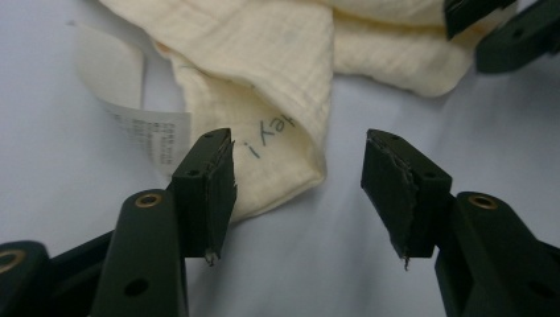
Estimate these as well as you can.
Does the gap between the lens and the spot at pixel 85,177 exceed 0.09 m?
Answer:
Yes
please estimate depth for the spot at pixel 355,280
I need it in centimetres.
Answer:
Looks like 11.3 cm.
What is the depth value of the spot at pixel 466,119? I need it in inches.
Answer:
The spot at pixel 466,119 sits about 6.1 in away.
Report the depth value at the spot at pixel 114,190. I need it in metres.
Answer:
I'd estimate 0.114 m.
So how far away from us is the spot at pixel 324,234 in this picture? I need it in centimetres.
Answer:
Roughly 11.9 cm.
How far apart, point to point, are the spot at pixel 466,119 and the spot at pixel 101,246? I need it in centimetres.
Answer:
Best guess: 17.5 cm.
